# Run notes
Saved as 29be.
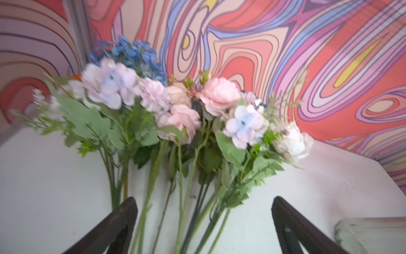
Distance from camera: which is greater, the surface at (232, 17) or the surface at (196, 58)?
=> surface at (196, 58)
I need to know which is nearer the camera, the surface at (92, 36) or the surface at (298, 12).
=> surface at (298, 12)
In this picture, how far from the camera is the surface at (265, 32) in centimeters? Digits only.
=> 37
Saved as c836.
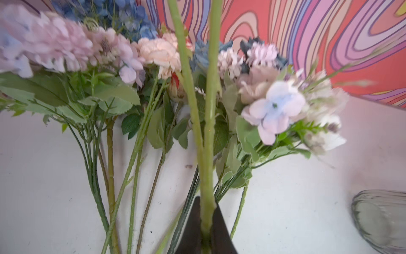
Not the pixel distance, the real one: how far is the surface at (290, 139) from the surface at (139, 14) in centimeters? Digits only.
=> 36
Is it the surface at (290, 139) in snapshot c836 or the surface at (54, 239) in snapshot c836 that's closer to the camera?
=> surface at (290, 139) in snapshot c836
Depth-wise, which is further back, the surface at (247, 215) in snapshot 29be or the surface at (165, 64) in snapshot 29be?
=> surface at (165, 64) in snapshot 29be
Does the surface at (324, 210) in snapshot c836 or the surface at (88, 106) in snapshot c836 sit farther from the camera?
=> surface at (324, 210) in snapshot c836
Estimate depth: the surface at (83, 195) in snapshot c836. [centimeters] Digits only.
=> 21
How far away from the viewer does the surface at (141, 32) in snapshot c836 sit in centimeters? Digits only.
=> 31
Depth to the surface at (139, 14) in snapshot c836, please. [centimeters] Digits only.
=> 30
